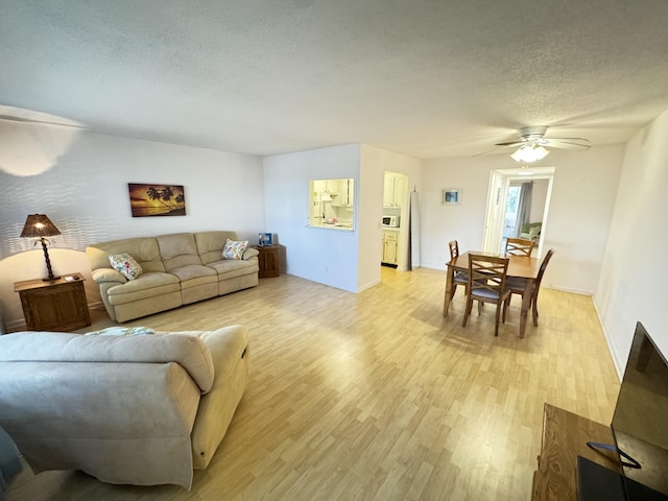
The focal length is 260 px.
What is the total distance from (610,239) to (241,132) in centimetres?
536

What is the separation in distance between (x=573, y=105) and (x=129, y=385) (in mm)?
3605

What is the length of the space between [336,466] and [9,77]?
3.39 meters

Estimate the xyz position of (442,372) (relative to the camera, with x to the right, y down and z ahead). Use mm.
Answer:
(993, 1118, 2396)

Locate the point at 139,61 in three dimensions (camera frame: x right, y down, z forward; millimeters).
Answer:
(-1192, -1160, 1596)

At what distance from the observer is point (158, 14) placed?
1180 millimetres

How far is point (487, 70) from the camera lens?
164cm

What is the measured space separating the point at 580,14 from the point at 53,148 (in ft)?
16.4

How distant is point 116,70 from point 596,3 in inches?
102

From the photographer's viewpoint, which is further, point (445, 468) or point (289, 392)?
point (289, 392)

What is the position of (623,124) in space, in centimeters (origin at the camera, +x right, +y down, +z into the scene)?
(306, -133, 275)

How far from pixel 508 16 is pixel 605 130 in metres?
3.03

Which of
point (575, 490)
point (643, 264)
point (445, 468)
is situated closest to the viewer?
point (575, 490)

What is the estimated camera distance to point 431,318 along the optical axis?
3439 mm

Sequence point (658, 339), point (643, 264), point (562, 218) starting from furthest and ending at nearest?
point (562, 218), point (643, 264), point (658, 339)

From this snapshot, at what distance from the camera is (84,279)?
10.4ft

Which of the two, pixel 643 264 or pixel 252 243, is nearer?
pixel 643 264

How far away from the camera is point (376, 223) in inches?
180

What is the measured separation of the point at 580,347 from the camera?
2.80 metres

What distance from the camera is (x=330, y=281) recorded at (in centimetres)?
475

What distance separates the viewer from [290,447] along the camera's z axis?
1669 millimetres

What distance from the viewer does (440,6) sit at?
1.10 meters

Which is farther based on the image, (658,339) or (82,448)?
(658,339)
